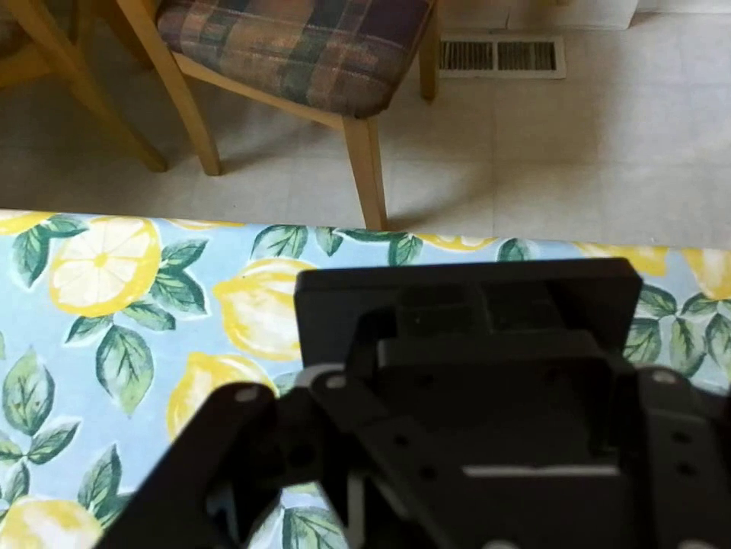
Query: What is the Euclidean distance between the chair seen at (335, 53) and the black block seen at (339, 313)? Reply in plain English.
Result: As the crow flies, the chair seen at (335, 53) to the black block seen at (339, 313) is 747 millimetres.
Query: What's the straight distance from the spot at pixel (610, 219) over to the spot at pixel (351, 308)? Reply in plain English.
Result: A straight line from the spot at pixel (610, 219) to the spot at pixel (351, 308) would be 1202 millimetres long.
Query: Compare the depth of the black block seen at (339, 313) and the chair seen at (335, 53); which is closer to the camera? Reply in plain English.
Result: Of the chair seen at (335, 53) and the black block seen at (339, 313), the one nearer the lens is the black block.
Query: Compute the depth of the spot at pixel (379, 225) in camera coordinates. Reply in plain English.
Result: From the lens, the spot at pixel (379, 225) is about 1201 millimetres away.
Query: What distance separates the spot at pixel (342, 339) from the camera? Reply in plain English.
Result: As far as I can tell, the spot at pixel (342, 339) is 175 millimetres from the camera.
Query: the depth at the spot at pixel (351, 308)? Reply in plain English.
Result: The spot at pixel (351, 308) lies at roughly 169 millimetres from the camera.
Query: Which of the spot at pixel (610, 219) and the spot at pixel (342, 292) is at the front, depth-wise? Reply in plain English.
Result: Looking at the spot at pixel (610, 219) and the spot at pixel (342, 292), what sits nearer the lens is the spot at pixel (342, 292).
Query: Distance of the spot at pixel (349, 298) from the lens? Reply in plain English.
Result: As far as I can tell, the spot at pixel (349, 298) is 168 millimetres from the camera.
